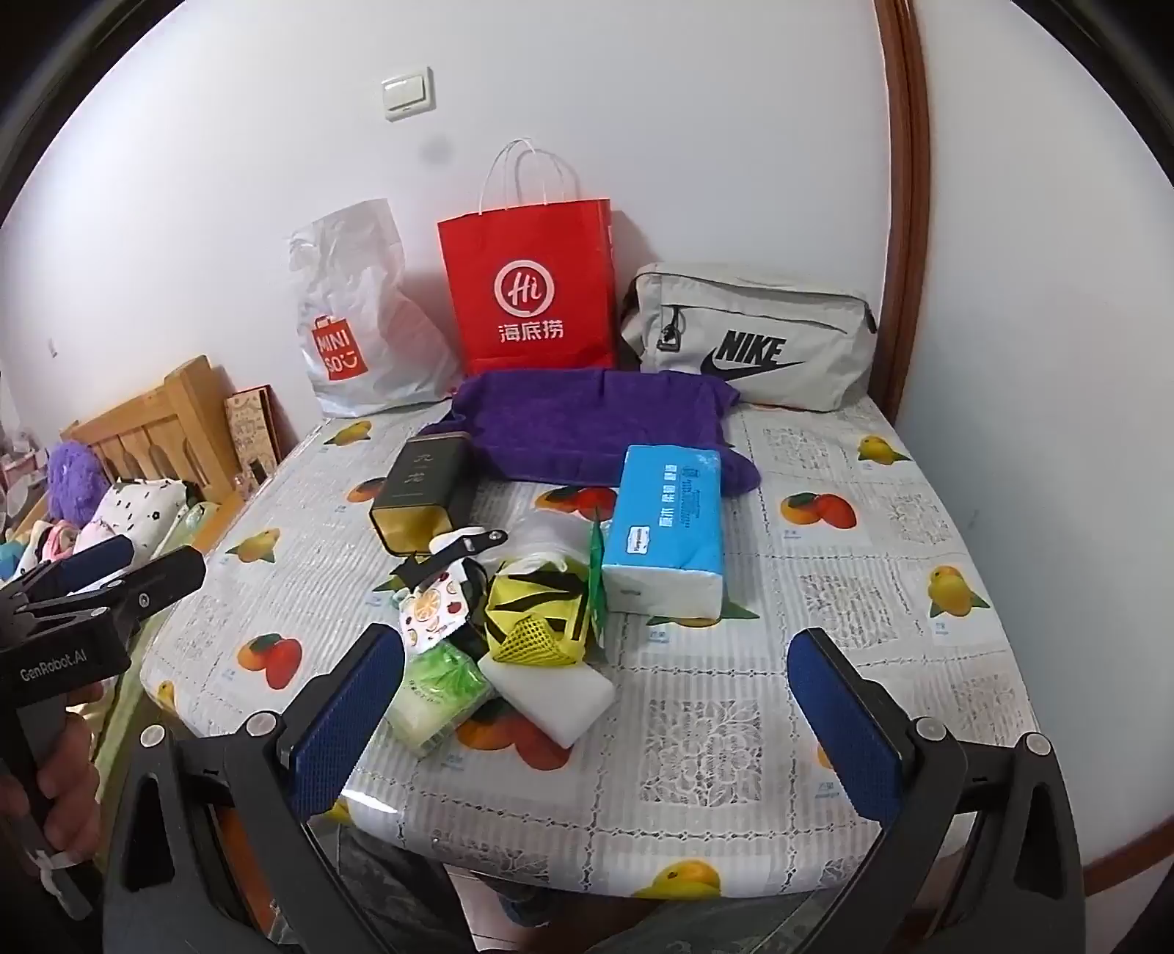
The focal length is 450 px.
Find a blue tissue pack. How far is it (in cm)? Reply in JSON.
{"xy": [662, 555], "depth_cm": 31.7}
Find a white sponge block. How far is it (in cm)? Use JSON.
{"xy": [560, 700], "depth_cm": 26.4}
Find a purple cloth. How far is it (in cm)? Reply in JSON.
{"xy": [569, 428], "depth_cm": 55.8}
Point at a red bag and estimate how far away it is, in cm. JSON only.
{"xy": [532, 273], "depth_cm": 56.1}
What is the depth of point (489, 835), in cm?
21.6
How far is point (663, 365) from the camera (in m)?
0.603
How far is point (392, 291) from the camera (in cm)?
53.9
